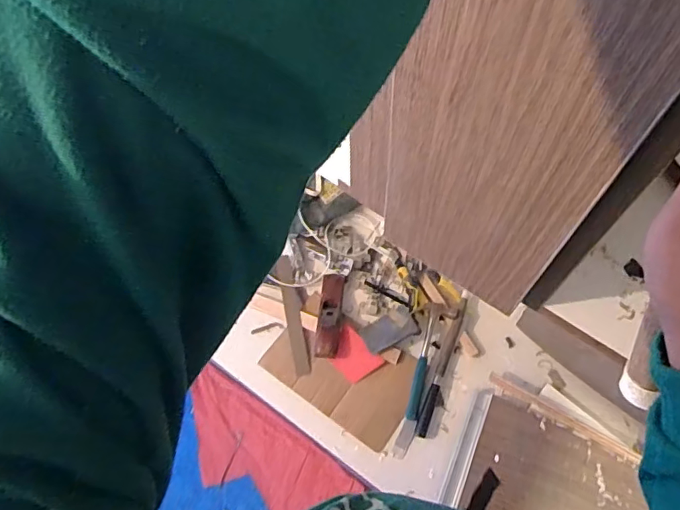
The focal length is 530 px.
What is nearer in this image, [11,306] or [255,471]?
[11,306]

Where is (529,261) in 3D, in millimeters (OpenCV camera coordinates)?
(162, 6, 442)

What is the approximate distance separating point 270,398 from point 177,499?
3.378 feet

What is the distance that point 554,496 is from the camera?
0.949 meters

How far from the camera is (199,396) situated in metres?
1.964

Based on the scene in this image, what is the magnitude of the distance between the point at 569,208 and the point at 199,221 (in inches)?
10.78

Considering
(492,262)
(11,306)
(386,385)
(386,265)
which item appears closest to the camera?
(11,306)

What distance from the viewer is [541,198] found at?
36.8cm

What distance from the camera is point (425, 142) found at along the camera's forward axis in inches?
15.86

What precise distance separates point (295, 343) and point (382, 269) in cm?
26.1

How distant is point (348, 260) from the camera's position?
1.213 meters

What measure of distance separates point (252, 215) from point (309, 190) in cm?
103.9

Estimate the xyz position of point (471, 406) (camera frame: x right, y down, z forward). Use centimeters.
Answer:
(27.4, 31.4, 107.8)

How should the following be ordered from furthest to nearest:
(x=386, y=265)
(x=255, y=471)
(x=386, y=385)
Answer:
(x=255, y=471), (x=386, y=265), (x=386, y=385)

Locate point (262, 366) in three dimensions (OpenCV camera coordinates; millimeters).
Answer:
(-167, 244, 1155)

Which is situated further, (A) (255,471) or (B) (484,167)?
(A) (255,471)

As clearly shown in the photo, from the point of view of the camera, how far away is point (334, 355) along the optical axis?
110.1 centimetres

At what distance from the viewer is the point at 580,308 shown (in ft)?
1.719

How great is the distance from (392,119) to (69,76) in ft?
0.999

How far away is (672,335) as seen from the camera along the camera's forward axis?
0.861 feet

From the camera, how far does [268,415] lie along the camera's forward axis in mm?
1950

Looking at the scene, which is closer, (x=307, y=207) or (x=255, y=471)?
(x=307, y=207)

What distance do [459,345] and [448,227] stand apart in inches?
27.22
